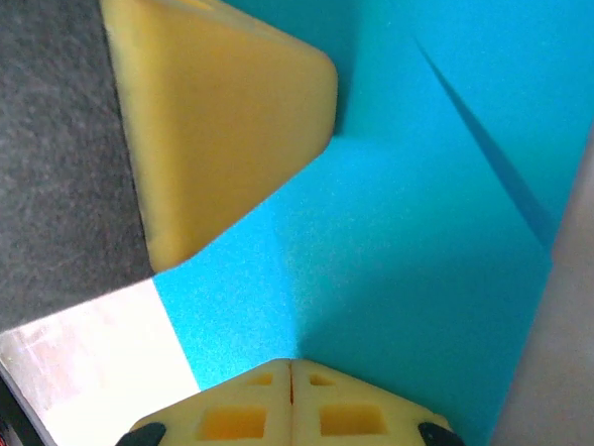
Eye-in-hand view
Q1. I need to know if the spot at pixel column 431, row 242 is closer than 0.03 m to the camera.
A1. no

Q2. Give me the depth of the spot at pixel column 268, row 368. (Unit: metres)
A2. around 0.083 m

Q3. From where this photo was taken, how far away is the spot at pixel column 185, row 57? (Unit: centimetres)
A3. around 4.2 cm

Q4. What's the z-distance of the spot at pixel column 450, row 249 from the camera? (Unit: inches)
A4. around 2.6 in

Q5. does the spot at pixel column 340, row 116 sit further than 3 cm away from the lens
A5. yes

